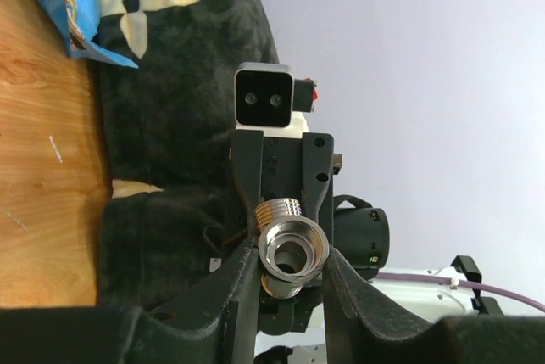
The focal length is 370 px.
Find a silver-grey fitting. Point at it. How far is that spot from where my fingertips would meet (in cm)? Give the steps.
Where the fingertips would meet: pixel (292, 253), depth ~ 14.9 cm
Silver-grey fitting: pixel (291, 241), depth ~ 14.2 cm
Forward = object depth - fingertip depth = 14.2 - 14.9 = -0.7 cm
Right of the fingertips ~ 0.0 cm
Down from the fingertips ~ -0.5 cm
Total distance = sqrt(forward**2 + right**2 + down**2) = sqrt((-0.7)**2 + 0.0**2 + (-0.5)**2) = 0.9 cm
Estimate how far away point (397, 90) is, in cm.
75.1
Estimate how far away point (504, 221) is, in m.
0.768
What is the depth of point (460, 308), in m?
0.382
